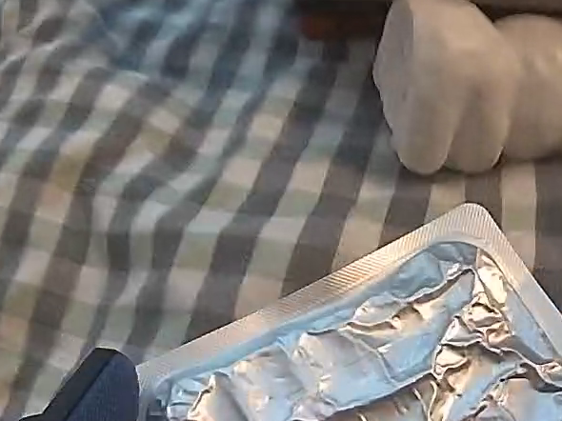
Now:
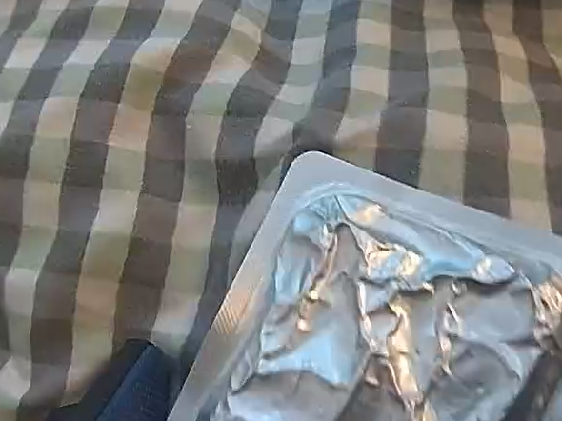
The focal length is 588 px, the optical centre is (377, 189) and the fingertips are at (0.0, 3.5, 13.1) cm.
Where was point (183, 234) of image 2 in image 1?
[82, 290]
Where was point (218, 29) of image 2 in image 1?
[134, 124]
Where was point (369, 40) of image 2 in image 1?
[259, 134]
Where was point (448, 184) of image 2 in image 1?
[273, 272]
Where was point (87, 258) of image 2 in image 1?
[6, 299]
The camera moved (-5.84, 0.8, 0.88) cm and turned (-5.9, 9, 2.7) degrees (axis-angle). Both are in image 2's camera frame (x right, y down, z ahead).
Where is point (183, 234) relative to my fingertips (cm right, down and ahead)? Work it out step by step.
In image 1: (82, 290)
Lens distortion: too large to triangulate
Depth: about 12.1 cm
Right of the camera: about -4.2 cm
Down from the camera: about 1.0 cm
Offset = (right, down, depth) - fingertips = (-4.2, 1.0, 12.1) - (0.0, 3.5, 13.1) = (-4.2, -2.5, -1.0) cm
If I closed now, would that point be between the fingertips? no
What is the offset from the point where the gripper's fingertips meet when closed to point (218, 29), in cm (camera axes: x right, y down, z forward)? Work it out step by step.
In image 1: (134, 124)
Lens distortion: noticeable, but triangulation still works here
With the camera's turn undone = (134, 124) rotated by (5.9, -9, -2.7) degrees = (7, 69)
Shift in x = 7 - 218 = -211 px
Pixels from centre = 7 - 377 = -370 px
Depth = (focal length * move right - pixels from centre * move ahead) / shift = (588 * (-5.84) - (-370) * 0.88) / (-211) = (-3433.92 - (-325.6)) / (-211) = -3108.32 / (-211) = 14.7 cm
Right of the camera: about -4.2 cm
Down from the camera: about -4.2 cm
Offset = (right, down, depth) - fingertips = (-4.2, -4.2, 14.7) - (0.0, 3.5, 13.1) = (-4.2, -7.7, 1.6) cm
If I closed now, would that point be between the fingertips? no
